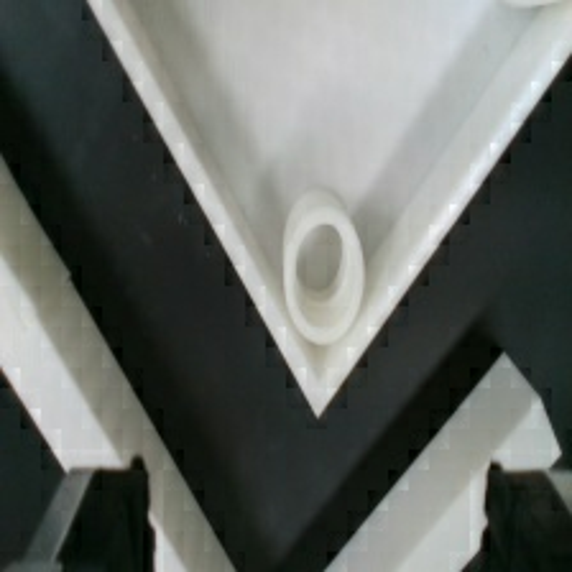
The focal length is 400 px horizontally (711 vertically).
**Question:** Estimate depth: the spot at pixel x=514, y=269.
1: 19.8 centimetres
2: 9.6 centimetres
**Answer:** 1

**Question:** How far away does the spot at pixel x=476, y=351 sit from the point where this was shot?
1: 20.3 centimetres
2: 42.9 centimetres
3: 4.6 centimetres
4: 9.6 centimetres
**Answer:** 1

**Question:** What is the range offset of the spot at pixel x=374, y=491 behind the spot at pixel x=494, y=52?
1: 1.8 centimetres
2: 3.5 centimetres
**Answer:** 2

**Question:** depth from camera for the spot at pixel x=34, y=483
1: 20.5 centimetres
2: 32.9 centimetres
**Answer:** 1

